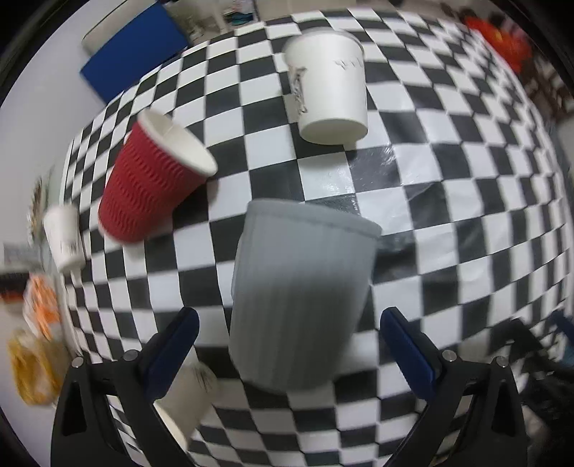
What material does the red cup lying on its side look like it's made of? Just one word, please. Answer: Paper
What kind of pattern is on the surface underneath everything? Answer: It has a black and white checkered pattern.
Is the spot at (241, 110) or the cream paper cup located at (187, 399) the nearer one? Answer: the cream paper cup located at (187, 399)
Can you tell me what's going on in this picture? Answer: Black gripper fingers reach toward a gray cup on a checkered surface, with a red cup, white cups and other items scattered around it.
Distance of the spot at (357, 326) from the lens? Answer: 18 centimeters
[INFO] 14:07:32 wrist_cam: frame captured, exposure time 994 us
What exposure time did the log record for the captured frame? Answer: 994 us
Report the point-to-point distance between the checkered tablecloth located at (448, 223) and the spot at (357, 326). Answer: 13 centimeters
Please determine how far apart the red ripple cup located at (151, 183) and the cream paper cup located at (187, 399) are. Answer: 19 centimeters
